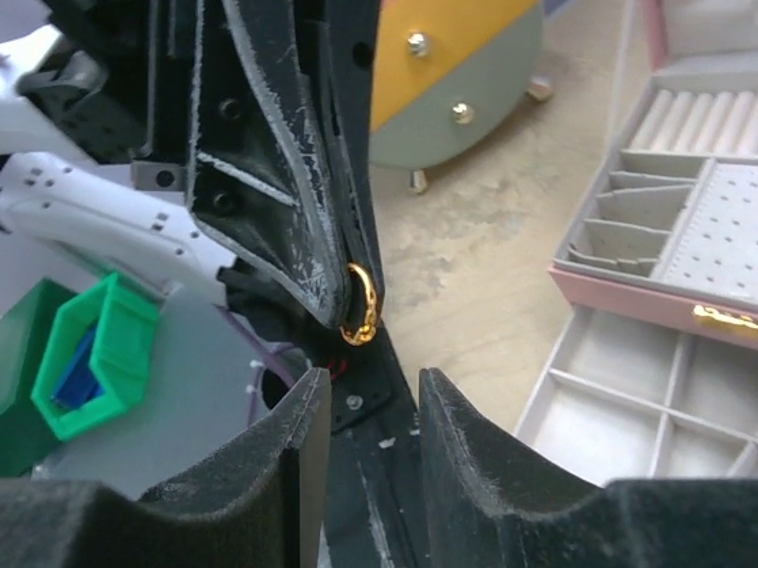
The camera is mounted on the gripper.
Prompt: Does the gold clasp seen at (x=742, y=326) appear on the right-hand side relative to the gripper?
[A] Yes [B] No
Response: A

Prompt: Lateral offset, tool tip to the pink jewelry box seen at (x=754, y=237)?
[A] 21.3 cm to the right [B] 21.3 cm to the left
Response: A

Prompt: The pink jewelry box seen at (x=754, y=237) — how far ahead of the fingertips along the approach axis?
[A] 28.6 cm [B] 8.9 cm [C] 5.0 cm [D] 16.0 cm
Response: D

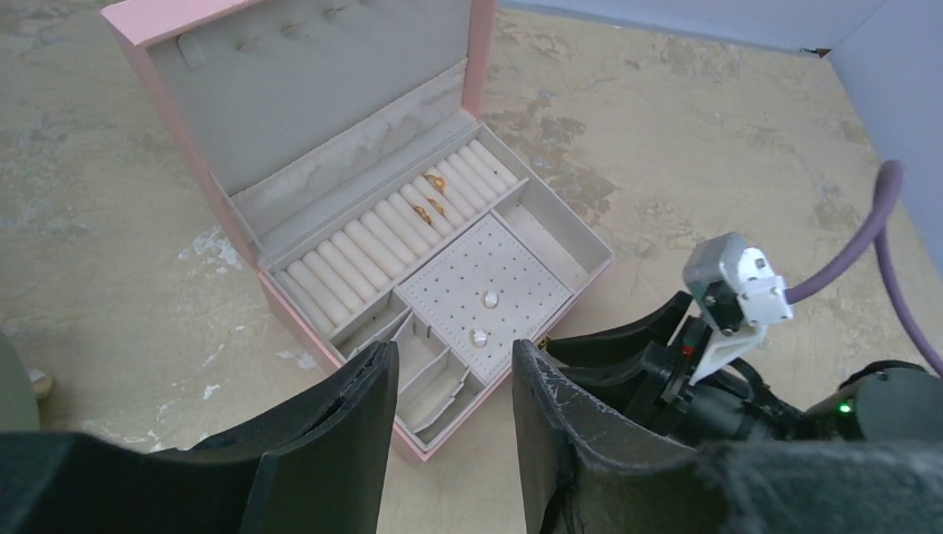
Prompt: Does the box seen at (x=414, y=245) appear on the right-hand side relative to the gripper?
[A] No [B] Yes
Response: A

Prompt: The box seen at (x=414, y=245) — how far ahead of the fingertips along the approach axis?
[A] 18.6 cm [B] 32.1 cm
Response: A

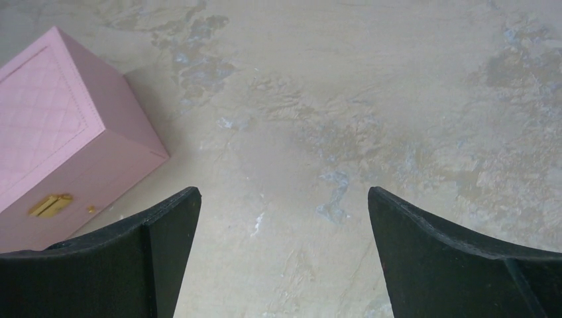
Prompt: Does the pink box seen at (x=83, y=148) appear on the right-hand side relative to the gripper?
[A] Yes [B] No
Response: B

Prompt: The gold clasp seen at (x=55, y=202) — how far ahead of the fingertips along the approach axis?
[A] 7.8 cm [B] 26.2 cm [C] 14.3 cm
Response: A

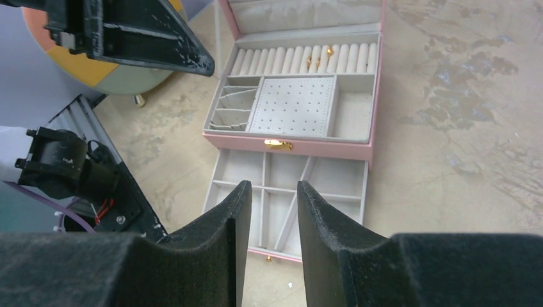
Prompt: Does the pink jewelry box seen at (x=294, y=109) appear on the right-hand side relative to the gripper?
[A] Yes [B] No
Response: A

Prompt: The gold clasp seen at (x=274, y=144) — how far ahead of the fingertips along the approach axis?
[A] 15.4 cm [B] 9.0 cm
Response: A

